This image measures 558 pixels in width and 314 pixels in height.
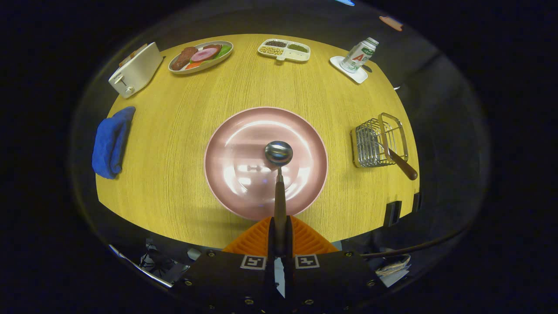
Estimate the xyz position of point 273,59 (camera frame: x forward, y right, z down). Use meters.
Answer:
(0.299, -0.027, -0.325)

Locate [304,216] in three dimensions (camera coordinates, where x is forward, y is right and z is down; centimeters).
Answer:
(23.8, 3.9, 12.2)

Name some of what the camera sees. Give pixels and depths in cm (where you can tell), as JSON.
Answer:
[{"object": "wood-grain worktop", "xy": [183, 144], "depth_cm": 21.2}, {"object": "toaster", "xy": [136, 69]}, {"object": "pink plate", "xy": [226, 148], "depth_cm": 22.1}, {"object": "bottle", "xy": [358, 54]}, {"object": "wire cutlery holder", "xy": [378, 142]}, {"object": "spoon", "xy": [279, 174]}]

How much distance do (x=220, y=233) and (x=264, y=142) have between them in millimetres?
204

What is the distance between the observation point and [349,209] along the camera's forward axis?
25.8 centimetres

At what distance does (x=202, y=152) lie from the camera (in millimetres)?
219

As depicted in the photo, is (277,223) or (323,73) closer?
(277,223)

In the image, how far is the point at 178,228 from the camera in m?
0.18

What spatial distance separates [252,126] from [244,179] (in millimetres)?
104

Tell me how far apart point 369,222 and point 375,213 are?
3.1 cm

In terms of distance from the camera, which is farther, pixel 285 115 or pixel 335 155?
pixel 335 155

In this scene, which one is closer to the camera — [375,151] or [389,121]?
[375,151]

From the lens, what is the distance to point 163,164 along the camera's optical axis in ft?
0.64

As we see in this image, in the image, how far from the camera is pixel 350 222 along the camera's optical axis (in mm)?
253

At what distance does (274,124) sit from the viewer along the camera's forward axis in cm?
24.4

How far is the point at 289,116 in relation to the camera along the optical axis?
0.23m

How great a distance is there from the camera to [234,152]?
0.23 meters

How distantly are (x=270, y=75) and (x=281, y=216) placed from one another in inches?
13.47
